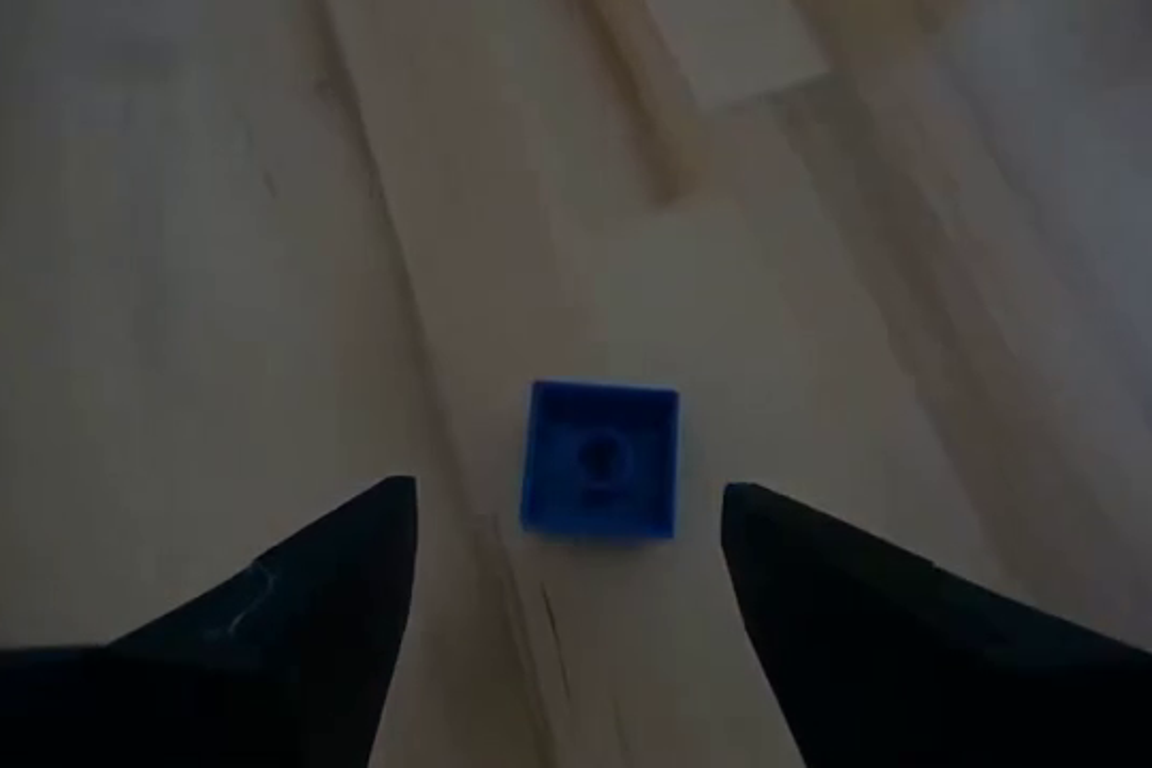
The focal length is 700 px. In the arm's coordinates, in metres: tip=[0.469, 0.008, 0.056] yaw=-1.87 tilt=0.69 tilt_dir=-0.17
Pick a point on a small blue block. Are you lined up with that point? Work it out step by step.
Small blue block: at (602, 427)
Where the gripper would land, going straight down: (583, 536)
Error right in the image ≈ 0.005 m
Error up in the image ≈ 0.024 m
Image right, in the arm's axes = (cos(yaw), sin(yaw)) = (cos(-1.87), sin(-1.87)) = (-0.295, -0.956)
Image up, in the arm's axes = (-sin(yaw), cos(yaw)) = (0.956, -0.295)
Move = error right * image right + error up * image up = 0.005 * (-0.295, -0.956) + 0.024 * (0.956, -0.295) = (0.021, -0.012) m
Goal = tip + move = (0.469, 0.008) + (0.021, -0.012) = (0.490, -0.004) m
Length of the move = sqrt(0.021^2 + (-0.012)^2) = 0.024 m
Lined up (within 0.02 m)? 0.024 >= 0.02, so no
